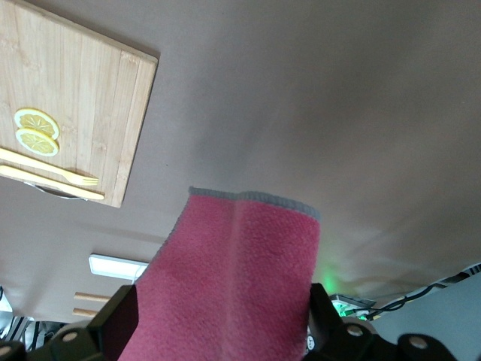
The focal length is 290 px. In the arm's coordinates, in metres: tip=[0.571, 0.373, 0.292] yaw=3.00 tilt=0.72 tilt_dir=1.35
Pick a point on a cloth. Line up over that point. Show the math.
Cloth: at (232, 286)
Spot straight below the gripper: (246, 53)
Offset right in the picture ≈ 0.006 m, after correcting for the viewing angle (in raw pixels, the point is left of the landing spot)
Offset up in the picture ≈ 0.018 m, after correcting for the viewing angle (in raw pixels, the point is below the landing spot)
Picture right, in the arm's axes = (cos(yaw), sin(yaw)) = (cos(3.00), sin(3.00)) = (-0.990, 0.141)
Picture up, in the arm's axes = (-sin(yaw), cos(yaw)) = (-0.141, -0.990)
Move = offset right × picture right + offset up × picture up = 0.006 × (-0.990, 0.141) + 0.018 × (-0.141, -0.990) = (-0.008, -0.017) m
Target = tip + move = (0.571, 0.373) + (-0.008, -0.017) = (0.563, 0.356) m
Distance to move = √((-0.008)² + (-0.017)²) = 0.019 m
Already lined up (within 0.02 m)? 0.019 < 0.02, so yes
